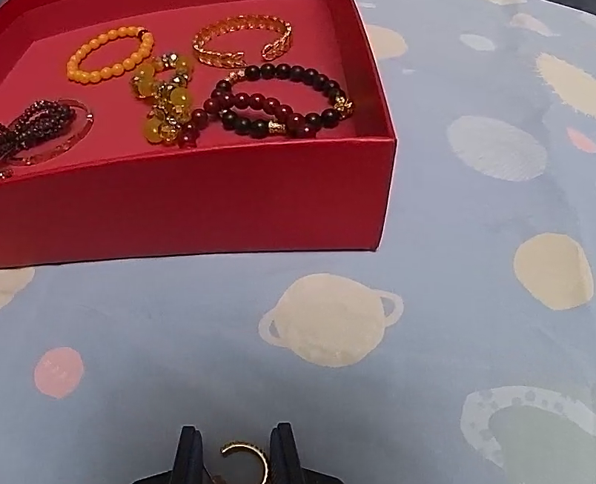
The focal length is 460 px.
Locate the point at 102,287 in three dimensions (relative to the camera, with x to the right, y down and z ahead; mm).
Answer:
(-71, 15, 157)

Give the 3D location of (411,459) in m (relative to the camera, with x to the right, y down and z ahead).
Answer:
(0.034, 0.059, 0.117)

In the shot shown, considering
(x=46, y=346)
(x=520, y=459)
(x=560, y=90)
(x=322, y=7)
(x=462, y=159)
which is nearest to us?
(x=520, y=459)

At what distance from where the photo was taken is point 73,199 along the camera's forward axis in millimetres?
136

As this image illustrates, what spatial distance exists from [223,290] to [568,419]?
123mm

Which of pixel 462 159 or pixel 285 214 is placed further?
pixel 462 159

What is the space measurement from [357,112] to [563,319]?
11.6 centimetres

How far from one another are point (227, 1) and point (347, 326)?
10.68 inches

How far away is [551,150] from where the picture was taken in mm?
198

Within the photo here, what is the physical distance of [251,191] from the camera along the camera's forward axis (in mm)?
137

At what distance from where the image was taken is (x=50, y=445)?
0.121m

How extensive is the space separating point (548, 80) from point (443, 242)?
6.37 inches

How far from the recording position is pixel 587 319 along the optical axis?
0.468ft

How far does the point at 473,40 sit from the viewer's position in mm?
268

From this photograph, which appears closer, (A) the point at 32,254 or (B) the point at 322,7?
(A) the point at 32,254

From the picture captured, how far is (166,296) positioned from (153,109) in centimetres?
10.5

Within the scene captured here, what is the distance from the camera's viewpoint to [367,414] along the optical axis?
126 mm

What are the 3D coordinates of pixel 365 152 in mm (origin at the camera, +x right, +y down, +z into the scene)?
(19, -25, 125)

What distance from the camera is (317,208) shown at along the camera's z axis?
144mm

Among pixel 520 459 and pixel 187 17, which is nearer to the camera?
pixel 520 459

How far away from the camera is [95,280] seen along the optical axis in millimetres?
159

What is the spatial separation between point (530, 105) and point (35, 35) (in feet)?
1.165

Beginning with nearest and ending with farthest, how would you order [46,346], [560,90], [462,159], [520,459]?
[520,459]
[46,346]
[462,159]
[560,90]
